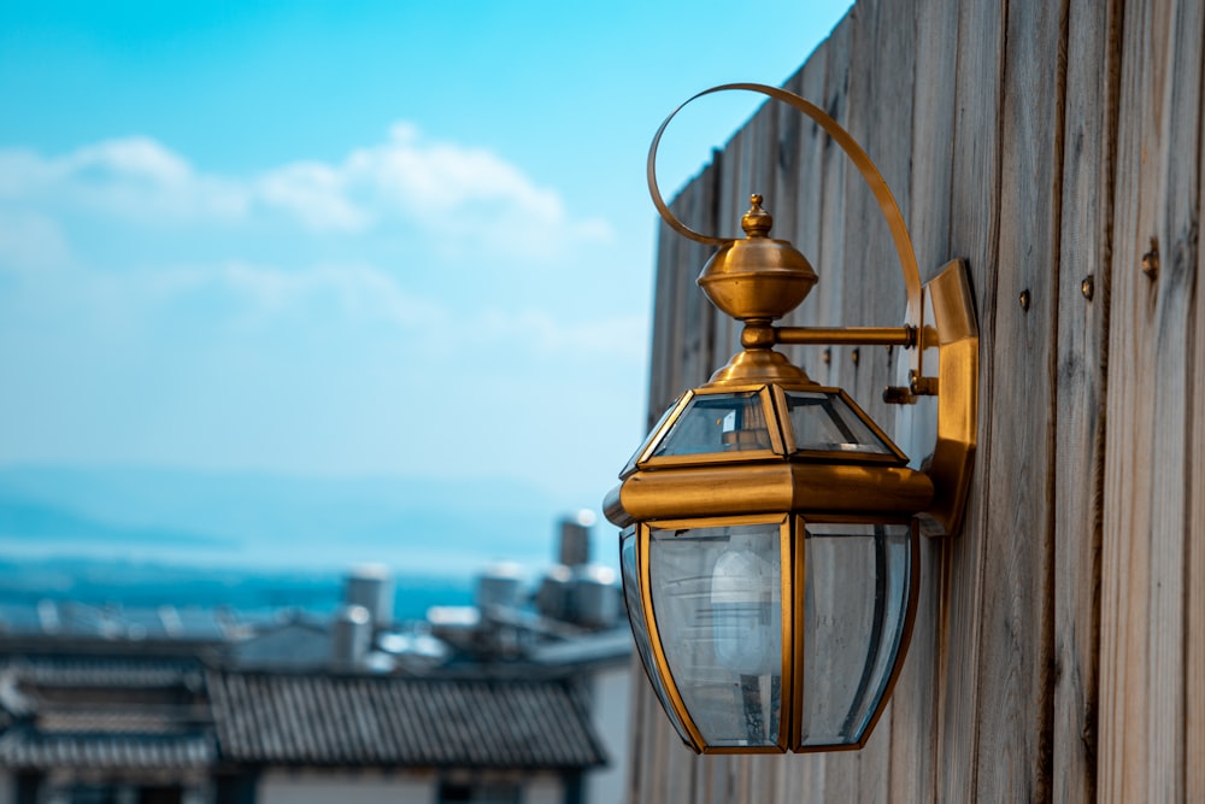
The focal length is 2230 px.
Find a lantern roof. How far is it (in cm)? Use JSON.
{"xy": [764, 428], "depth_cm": 127.2}
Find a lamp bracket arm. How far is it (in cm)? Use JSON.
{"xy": [851, 153], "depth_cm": 143.3}
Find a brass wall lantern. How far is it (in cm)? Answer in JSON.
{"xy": [793, 498], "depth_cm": 123.4}
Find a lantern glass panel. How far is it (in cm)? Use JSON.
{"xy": [722, 628], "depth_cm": 127.2}
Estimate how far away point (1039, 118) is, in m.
1.311
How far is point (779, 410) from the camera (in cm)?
127.8
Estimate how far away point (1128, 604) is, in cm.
115.8
